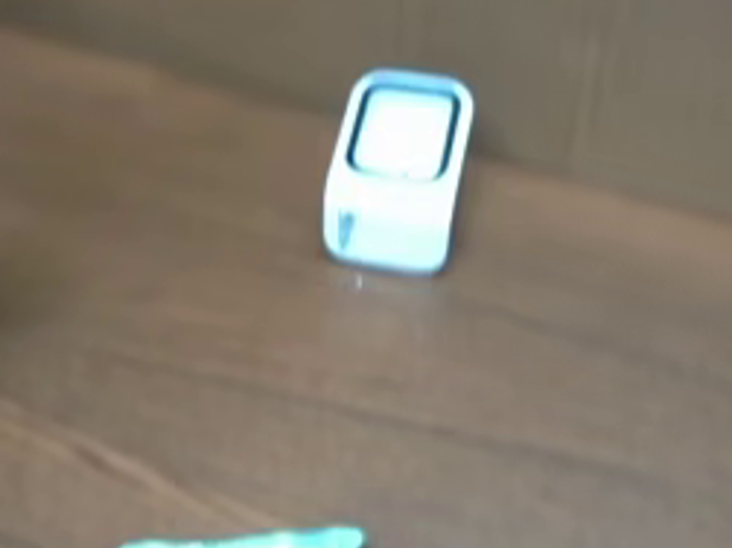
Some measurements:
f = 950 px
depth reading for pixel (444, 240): 0.65 metres
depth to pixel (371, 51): 0.78 metres
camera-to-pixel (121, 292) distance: 0.66 metres
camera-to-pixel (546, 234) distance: 0.71 metres
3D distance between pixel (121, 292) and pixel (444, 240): 0.23 metres
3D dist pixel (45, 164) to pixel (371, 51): 0.28 metres
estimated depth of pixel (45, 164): 0.78 metres
